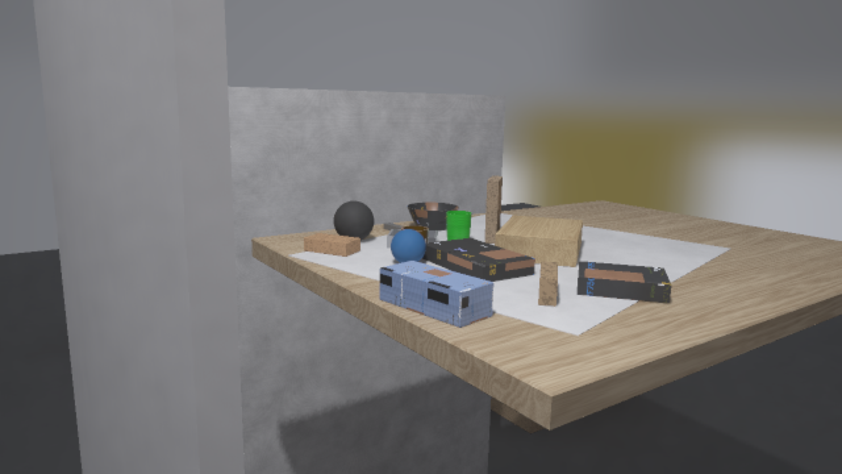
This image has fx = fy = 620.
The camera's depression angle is 12 degrees.
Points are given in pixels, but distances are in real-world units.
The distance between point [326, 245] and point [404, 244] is 0.118 m.
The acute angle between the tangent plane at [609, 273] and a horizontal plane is 1 degree.
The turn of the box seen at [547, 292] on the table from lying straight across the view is 78 degrees.
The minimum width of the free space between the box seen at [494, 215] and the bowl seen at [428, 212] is 0.057 m.
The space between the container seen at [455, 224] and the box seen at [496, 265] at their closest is 0.043 m.
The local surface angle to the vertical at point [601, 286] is 0 degrees.
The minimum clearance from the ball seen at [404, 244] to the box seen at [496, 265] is 0.007 m.
